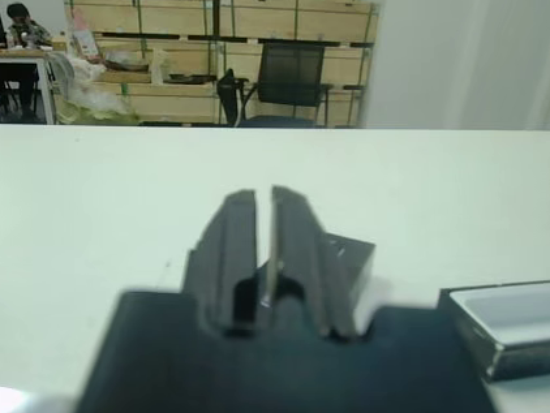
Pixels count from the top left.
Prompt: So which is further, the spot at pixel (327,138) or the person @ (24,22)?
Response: the person @ (24,22)

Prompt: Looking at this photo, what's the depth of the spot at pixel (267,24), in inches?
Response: approximately 99.9 inches

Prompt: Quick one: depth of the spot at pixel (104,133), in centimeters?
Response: approximately 63.2 centimeters

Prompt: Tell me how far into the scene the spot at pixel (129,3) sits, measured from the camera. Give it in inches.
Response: approximately 99.0 inches

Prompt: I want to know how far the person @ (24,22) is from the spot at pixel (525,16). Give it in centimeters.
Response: approximately 349.1 centimeters

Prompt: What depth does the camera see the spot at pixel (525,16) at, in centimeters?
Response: approximately 227.3 centimeters

